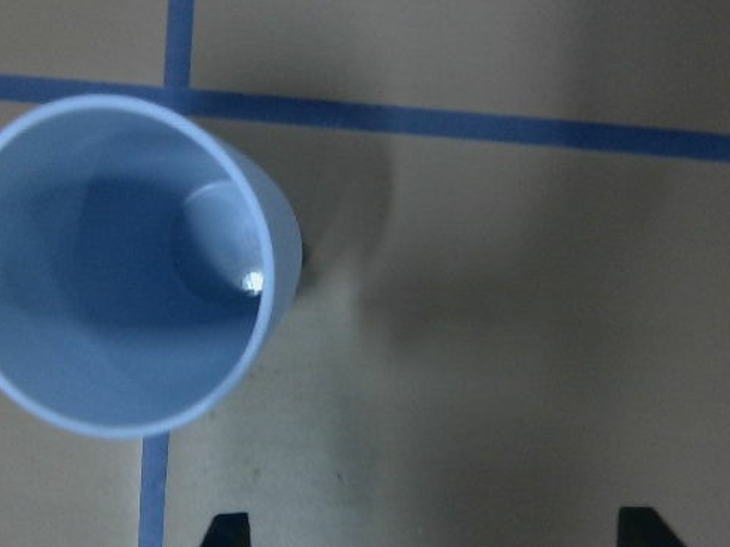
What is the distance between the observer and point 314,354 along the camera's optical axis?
10.38 inches

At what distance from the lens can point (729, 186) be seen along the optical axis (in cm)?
24.7

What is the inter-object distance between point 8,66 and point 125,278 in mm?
97

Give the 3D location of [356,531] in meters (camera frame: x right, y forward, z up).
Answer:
(-0.003, 0.269, -0.101)

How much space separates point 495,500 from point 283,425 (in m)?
0.09

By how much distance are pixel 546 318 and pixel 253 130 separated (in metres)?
0.13

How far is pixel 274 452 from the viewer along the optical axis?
0.27m

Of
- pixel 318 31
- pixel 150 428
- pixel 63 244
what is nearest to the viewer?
pixel 150 428

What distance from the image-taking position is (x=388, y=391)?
263 millimetres

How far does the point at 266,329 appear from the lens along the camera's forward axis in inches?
6.23

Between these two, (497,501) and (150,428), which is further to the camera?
(497,501)

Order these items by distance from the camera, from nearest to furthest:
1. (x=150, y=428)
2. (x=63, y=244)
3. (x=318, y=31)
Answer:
(x=150, y=428) → (x=63, y=244) → (x=318, y=31)

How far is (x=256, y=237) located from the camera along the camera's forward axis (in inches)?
10.20

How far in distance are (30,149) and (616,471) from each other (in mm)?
224

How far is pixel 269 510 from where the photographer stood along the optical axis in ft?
0.89

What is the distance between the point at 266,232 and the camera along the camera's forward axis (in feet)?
0.52

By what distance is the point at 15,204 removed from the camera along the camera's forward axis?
0.586 feet

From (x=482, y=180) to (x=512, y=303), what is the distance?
4.7cm

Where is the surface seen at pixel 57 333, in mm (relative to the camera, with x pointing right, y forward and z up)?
(-86, 194, -17)

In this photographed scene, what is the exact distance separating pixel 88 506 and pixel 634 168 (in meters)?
0.25

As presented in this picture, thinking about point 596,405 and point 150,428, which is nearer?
point 150,428

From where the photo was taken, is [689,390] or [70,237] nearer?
[70,237]

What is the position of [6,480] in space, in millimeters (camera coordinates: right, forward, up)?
(-144, 277, -83)
